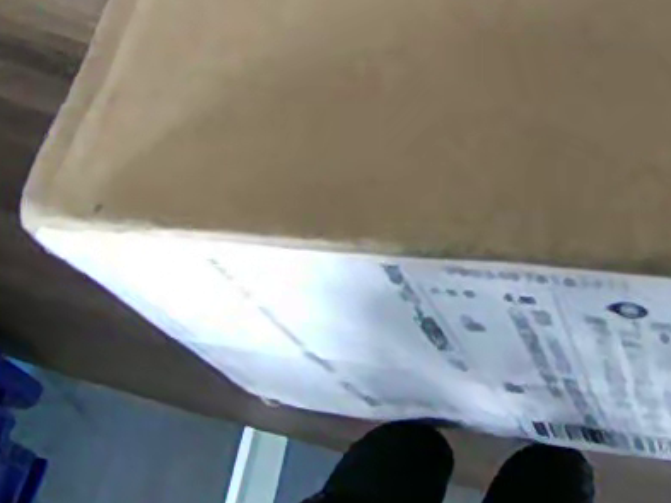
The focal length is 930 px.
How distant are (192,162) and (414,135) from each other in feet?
0.082

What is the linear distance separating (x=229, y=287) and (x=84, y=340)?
11.82 inches

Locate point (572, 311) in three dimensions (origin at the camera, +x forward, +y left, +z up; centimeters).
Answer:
(8.9, -2.3, -0.6)

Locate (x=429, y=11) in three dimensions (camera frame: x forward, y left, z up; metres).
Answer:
(0.100, -0.010, 0.026)

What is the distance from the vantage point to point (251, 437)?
1.656 feet

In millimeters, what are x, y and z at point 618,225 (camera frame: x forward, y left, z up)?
(81, -26, 2)

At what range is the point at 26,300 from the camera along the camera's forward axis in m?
0.358

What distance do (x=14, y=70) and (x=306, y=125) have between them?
0.367ft

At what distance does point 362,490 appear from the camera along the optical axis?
126 mm

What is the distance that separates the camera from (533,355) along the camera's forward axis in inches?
3.99

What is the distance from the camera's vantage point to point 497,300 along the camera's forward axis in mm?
91

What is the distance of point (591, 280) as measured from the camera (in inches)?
3.25

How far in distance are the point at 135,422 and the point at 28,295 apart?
15.3 centimetres

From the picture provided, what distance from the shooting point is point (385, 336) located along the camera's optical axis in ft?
0.355

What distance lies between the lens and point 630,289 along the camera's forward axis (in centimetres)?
8.2

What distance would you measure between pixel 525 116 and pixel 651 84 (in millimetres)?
13

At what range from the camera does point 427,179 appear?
9.1 centimetres
